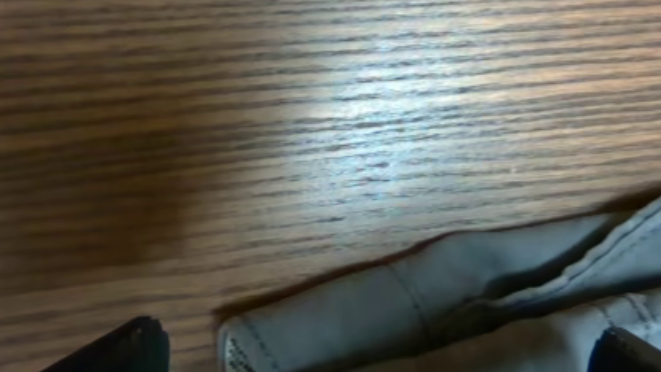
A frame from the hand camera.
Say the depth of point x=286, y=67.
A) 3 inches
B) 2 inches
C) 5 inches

C

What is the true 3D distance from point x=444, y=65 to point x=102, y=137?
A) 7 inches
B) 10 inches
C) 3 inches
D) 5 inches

C

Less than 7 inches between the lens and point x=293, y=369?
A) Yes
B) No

A

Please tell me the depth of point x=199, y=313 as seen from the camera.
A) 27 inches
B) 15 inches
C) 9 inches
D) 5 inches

D

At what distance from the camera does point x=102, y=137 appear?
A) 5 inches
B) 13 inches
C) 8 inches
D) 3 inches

A

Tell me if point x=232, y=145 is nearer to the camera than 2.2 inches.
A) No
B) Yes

A

